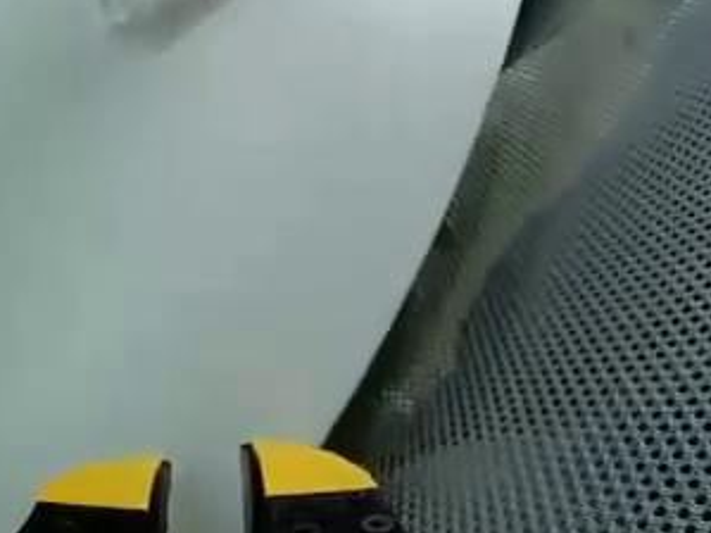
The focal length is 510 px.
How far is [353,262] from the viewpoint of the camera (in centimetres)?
15.9

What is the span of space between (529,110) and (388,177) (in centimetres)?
7.8

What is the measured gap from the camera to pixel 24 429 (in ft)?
0.398

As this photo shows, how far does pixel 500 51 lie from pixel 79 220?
0.189m

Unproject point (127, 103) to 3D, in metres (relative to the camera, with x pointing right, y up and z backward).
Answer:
(-0.085, 0.062, -0.170)

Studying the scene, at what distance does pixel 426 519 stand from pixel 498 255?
0.289ft

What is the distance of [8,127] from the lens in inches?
6.23

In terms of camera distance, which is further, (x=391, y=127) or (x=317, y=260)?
(x=391, y=127)

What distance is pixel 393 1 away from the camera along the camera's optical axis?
21.2cm

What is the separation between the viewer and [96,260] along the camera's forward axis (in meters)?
0.145

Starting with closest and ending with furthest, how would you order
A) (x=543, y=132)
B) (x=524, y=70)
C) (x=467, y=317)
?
1. (x=467, y=317)
2. (x=543, y=132)
3. (x=524, y=70)

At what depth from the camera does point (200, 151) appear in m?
0.166

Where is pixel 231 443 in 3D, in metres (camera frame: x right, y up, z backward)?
(-0.032, -0.050, -0.133)

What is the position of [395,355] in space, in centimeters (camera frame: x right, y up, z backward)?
(1.3, -2.7, -15.4)

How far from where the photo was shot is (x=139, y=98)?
0.563 feet

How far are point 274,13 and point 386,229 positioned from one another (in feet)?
0.365

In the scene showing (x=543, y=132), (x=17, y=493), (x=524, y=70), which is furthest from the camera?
(x=524, y=70)

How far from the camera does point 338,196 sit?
0.167 m

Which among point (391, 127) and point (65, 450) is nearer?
point (65, 450)

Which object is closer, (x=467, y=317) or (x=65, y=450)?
(x=65, y=450)

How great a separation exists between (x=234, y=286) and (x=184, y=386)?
0.034 m

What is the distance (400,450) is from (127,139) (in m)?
0.141

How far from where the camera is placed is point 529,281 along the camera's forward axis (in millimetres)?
160
